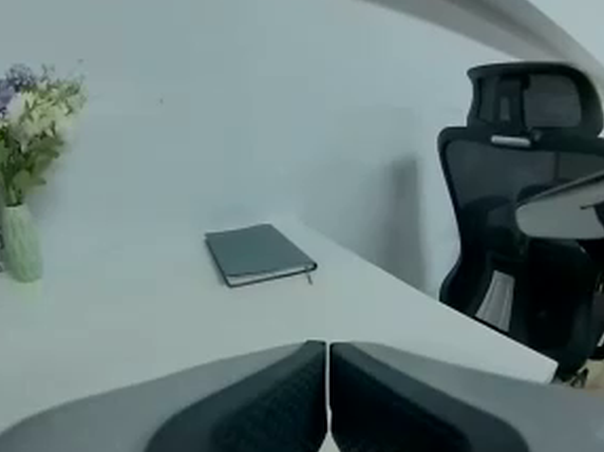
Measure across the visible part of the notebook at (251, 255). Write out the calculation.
Real size ≈ 15.0 cm
Endpoints: (214, 260), (297, 249)
Apparent size = √((297 - 214)² + (260 - 249)²) = 84 px
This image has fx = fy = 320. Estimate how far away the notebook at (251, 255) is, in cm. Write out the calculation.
Distance from the camera = focal length · real size / apparent size = 320 · 15.0 / 84 = 57.1 cm
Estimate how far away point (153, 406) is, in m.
0.06
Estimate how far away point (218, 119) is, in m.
0.63
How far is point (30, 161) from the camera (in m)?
0.37
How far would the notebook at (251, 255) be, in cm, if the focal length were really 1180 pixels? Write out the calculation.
Distance from the camera = focal length · real size / apparent size = 1180 · 15.0 / 84 = 210.7 cm
